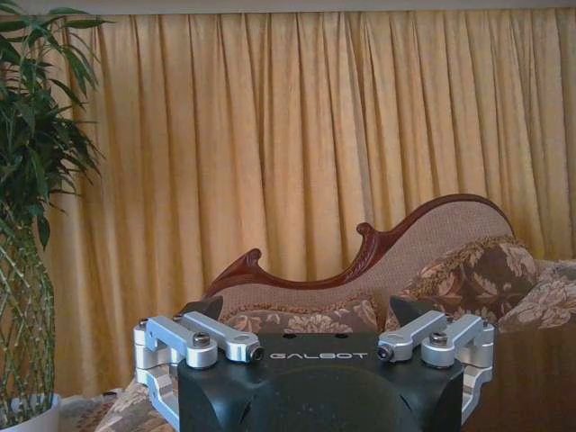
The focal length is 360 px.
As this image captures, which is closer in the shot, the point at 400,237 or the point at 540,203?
the point at 400,237

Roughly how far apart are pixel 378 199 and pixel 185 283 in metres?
1.344

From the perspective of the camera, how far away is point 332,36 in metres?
2.281

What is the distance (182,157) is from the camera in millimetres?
2177

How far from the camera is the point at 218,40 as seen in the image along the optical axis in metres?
2.215

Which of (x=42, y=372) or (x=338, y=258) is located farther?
(x=338, y=258)

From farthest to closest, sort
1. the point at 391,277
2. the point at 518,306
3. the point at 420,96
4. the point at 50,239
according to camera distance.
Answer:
the point at 420,96 > the point at 50,239 > the point at 391,277 > the point at 518,306

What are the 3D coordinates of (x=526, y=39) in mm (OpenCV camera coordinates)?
(1681, -1283, 2492)

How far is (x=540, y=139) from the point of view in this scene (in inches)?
98.74

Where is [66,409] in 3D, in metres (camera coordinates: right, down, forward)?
(-1.268, 1.078, 2.000)

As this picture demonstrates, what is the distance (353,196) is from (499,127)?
118.6cm

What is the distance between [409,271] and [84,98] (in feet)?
6.763

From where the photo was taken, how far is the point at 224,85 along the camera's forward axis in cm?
222.0

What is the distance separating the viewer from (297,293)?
1661mm

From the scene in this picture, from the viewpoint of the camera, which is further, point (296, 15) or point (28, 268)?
point (296, 15)

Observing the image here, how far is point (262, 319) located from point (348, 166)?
4.038 ft

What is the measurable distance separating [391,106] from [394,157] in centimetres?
34.1

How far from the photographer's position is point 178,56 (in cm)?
218.0

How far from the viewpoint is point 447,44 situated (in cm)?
241.3

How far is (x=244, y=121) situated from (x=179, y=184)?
1.847 feet

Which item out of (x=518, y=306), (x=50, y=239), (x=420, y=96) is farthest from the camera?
(x=420, y=96)

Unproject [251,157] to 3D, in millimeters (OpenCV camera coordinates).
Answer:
(-234, -387, 2201)

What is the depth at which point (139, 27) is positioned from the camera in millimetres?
2150
